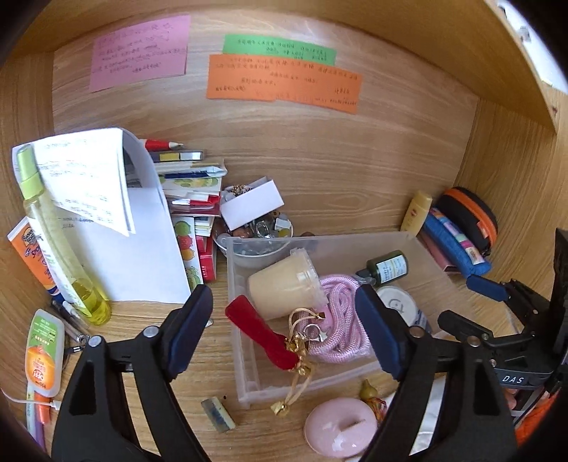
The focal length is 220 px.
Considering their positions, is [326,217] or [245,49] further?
[326,217]

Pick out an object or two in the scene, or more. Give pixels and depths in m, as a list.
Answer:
- cream cup [280,284]: 0.199 m

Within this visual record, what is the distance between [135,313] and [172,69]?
0.29 m

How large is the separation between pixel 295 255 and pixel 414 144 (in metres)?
0.32

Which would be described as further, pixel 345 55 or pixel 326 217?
pixel 326 217

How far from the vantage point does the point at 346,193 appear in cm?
35.8

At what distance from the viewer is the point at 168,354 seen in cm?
6.1

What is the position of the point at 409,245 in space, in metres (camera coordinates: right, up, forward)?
(0.186, -0.021, 0.286)

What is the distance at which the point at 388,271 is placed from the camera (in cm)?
26.5

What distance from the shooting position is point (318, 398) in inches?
6.42

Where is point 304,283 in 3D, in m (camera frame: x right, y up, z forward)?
(0.018, -0.047, 0.194)

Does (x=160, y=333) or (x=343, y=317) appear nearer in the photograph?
(x=160, y=333)

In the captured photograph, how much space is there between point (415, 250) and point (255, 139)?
0.899 feet

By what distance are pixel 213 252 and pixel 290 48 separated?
26.7 centimetres

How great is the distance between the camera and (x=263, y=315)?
20.7 cm

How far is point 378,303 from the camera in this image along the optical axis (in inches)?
3.54

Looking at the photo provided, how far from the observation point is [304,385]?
119 mm

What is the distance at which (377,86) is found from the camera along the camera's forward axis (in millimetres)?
254
